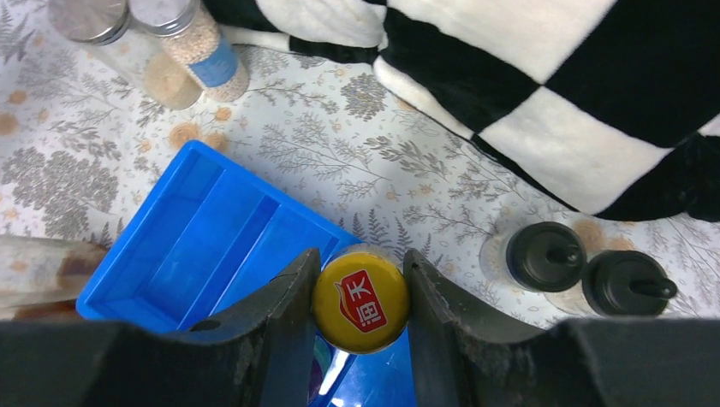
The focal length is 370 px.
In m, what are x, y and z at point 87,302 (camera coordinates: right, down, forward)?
(-0.259, 0.094, 0.350)

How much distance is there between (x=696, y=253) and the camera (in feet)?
1.347

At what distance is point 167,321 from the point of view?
1.349 feet

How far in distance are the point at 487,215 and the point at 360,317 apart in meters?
0.345

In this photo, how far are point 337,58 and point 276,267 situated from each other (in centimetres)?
26.5

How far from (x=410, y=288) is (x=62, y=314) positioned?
17.43 inches

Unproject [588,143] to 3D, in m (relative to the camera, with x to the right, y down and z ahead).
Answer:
(0.199, -0.053, 0.318)

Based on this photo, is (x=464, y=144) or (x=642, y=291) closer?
(x=642, y=291)

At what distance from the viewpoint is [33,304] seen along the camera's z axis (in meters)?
0.396

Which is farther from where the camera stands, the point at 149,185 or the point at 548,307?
the point at 149,185

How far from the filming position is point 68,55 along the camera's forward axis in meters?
0.490

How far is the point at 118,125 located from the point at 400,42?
1.208 ft

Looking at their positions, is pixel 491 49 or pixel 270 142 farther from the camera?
pixel 270 142

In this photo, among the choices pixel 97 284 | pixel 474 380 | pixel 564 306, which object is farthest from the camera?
pixel 564 306

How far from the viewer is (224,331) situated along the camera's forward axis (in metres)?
0.065

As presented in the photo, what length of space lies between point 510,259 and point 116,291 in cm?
39.2

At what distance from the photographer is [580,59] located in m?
0.275

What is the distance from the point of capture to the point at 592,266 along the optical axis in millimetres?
323

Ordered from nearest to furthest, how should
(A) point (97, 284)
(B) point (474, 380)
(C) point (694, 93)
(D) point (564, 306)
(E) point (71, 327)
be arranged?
(E) point (71, 327), (B) point (474, 380), (C) point (694, 93), (A) point (97, 284), (D) point (564, 306)

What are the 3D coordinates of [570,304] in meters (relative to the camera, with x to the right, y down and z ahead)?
(0.236, 0.114, 0.408)

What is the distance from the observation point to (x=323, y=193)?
0.443 meters

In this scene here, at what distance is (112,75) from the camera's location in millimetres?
482

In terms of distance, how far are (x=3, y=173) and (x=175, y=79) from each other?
266 millimetres
